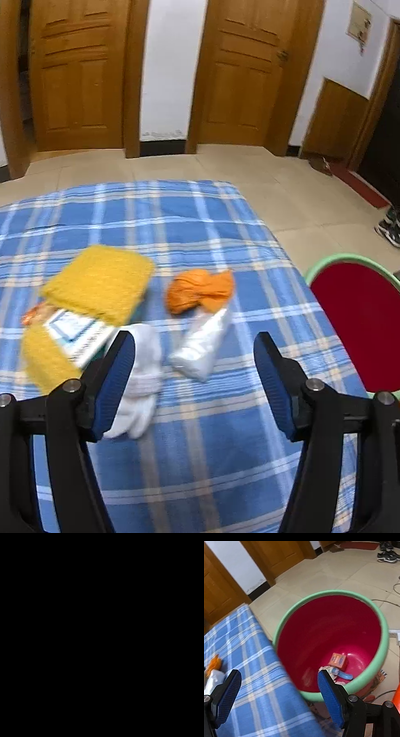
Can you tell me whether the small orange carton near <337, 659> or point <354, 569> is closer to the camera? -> small orange carton near <337, 659>
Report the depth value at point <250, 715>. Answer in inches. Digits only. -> 7.0
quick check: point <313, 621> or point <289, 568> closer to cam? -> point <313, 621>
